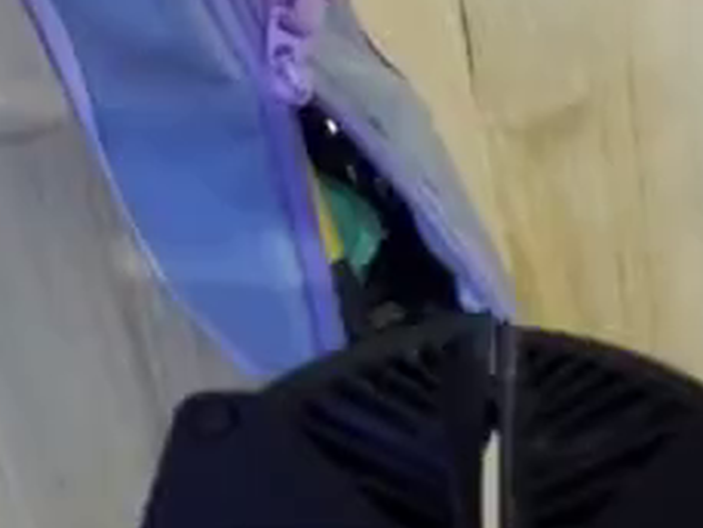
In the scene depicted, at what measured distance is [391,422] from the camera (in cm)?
15.7

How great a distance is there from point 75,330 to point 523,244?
0.16m

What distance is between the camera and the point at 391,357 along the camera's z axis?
168mm

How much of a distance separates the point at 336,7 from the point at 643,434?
18.3cm

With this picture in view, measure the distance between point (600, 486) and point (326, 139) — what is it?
22.1 centimetres

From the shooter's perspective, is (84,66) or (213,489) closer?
(213,489)

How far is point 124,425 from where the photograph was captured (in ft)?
1.20

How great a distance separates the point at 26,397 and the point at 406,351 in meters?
0.22

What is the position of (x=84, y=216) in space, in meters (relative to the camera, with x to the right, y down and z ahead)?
(-0.080, -0.015, 0.352)

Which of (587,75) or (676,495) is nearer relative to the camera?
(676,495)

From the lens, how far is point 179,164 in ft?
1.01

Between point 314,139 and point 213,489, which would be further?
point 314,139

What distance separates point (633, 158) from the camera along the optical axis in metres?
0.42

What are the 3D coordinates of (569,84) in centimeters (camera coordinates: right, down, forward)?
(8.0, -6.6, 40.5)

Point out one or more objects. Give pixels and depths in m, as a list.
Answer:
- bag [145,53]: 0.290 m

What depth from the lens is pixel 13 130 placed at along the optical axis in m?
0.34

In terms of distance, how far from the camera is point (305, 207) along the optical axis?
0.921 ft

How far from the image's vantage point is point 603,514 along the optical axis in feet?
0.42
